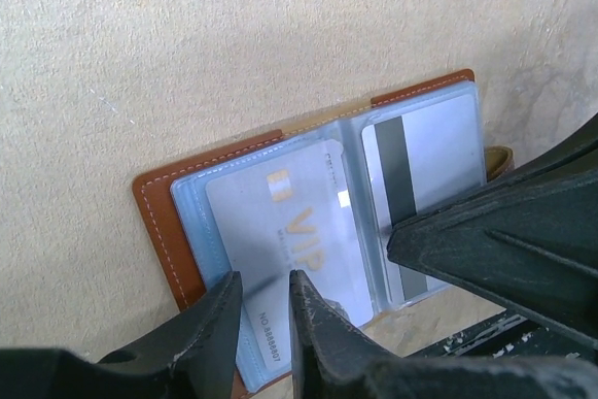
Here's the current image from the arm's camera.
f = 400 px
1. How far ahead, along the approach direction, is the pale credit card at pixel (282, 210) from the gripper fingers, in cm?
2.1 centimetres
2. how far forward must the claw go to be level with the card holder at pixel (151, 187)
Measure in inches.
0.7 inches
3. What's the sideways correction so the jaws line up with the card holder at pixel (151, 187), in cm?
3.8 centimetres to the left
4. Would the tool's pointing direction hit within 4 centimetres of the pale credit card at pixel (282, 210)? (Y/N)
Y
